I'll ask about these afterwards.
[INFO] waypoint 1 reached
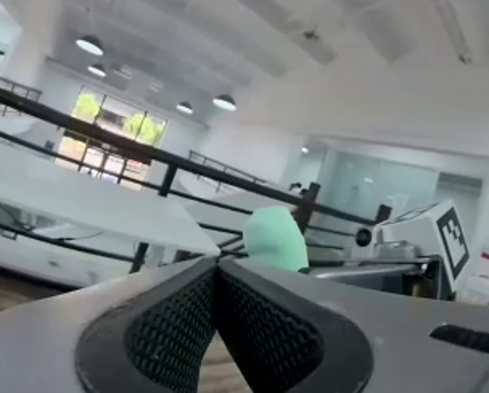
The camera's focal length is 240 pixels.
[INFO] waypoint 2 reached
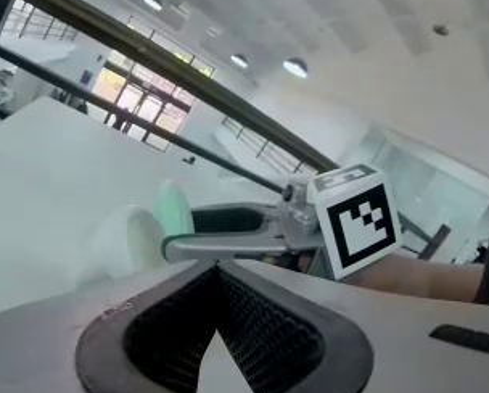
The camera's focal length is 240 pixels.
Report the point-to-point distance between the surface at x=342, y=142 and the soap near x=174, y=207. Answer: 5.21 meters
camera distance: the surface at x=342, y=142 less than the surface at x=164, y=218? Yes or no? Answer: no
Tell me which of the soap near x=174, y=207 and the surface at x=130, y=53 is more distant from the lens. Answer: the surface at x=130, y=53
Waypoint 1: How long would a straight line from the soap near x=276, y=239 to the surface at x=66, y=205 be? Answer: 0.85 meters
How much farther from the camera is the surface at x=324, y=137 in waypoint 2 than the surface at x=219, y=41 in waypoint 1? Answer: 0.70 meters
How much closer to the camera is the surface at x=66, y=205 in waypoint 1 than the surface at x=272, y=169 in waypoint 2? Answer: 5.07 meters
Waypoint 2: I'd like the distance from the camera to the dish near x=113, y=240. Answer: 0.21 meters
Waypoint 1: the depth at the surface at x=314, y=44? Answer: 3.91 meters
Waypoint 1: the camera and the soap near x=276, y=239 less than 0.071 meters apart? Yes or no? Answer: no
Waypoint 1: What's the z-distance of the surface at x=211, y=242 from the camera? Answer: 1.09 meters
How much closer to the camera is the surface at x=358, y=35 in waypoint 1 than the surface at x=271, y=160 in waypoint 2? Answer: 2.63 meters
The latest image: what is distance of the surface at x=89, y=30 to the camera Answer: 0.47 meters
